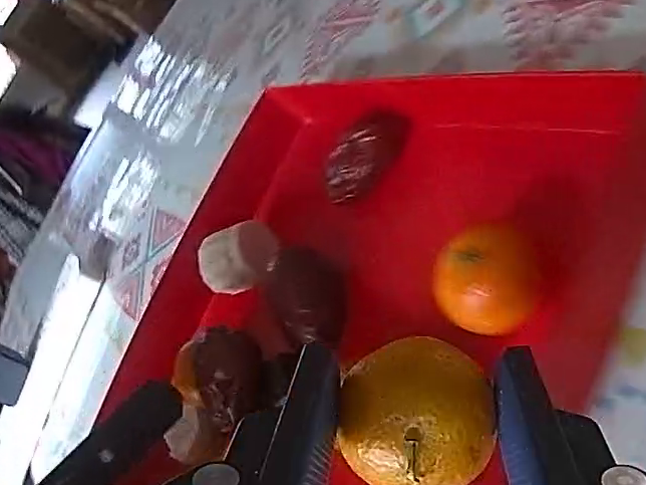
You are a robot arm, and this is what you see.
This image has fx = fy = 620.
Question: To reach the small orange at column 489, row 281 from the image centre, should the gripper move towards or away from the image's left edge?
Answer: away from

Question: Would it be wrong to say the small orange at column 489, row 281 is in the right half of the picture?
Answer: no

